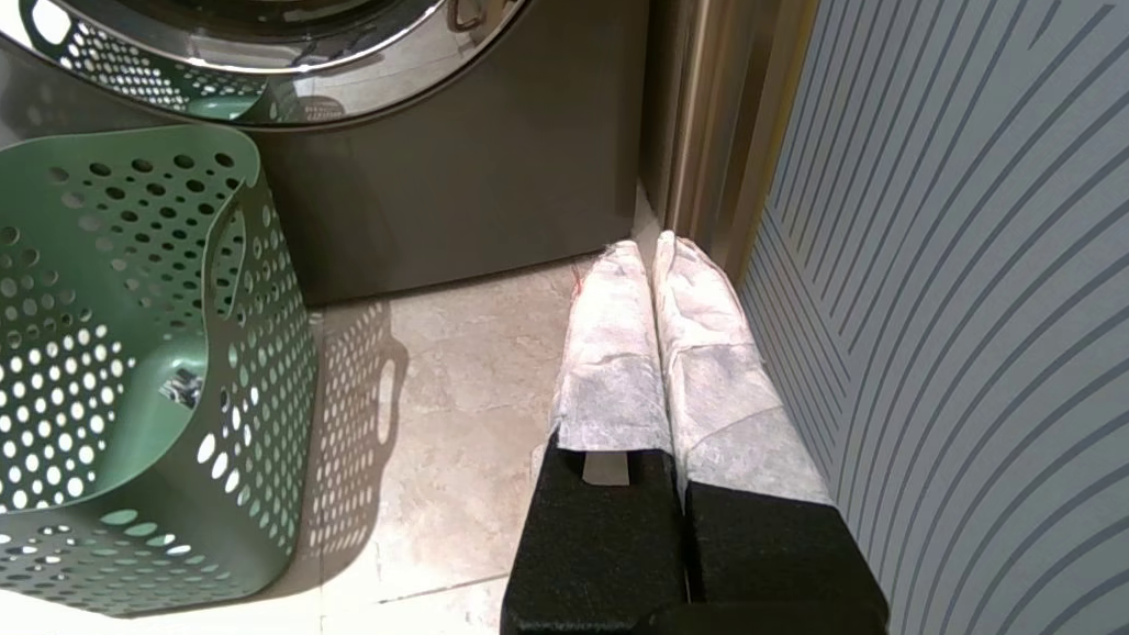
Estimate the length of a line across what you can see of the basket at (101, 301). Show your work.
Physical size: about 43.3 cm
Edges: (101, 133), (101, 612)
Apparent size = 612 - 133 = 479 px
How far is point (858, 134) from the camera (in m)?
0.307
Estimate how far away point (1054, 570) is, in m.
0.233
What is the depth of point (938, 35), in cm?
25.0
